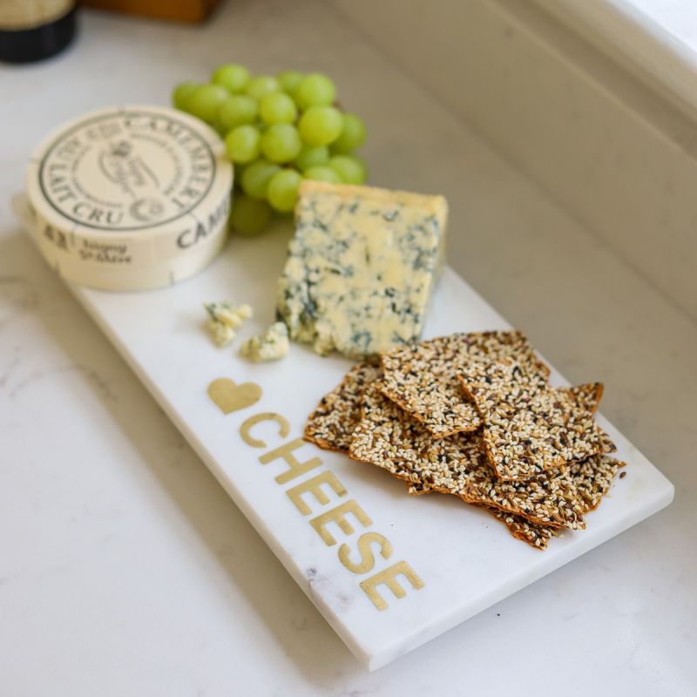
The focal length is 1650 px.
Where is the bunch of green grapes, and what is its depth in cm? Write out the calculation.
Location: (276, 136)
Edges: (186, 82), (362, 183)
Apparent span = √((362 - 186)² + (183 - 82)²) = 203 px
Real span ≈ 11.5 cm
Depth = focal length × real span / apparent span = 1650 × 11.5 / 203 = 93.5 cm
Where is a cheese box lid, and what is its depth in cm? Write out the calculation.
Location: (130, 196)
Edges: (32, 210), (231, 182)
Apparent span = √((231 - 32)² + (210 - 182)²) = 201 px
Real span ≈ 11.1 cm
Depth = focal length × real span / apparent span = 1650 × 11.1 / 201 = 91.1 cm
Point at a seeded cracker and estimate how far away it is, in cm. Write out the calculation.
Location: (456, 465)
Edges: (358, 423), (583, 523)
Apparent span = √((583 - 358)² + (523 - 423)²) = 246 px
Real span ≈ 12.2 cm
Depth = focal length × real span / apparent span = 1650 × 12.2 / 246 = 81.8 cm
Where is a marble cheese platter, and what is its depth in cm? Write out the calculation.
Location: (337, 487)
Edges: (18, 210), (515, 592)
Apparent span = √((515 - 18)² + (592 - 210)²) = 627 px
Real span ≈ 31.3 cm
Depth = focal length × real span / apparent span = 1650 × 31.3 / 627 = 82.4 cm
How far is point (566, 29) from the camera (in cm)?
95.9
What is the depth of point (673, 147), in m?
0.900
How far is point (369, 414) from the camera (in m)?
0.838
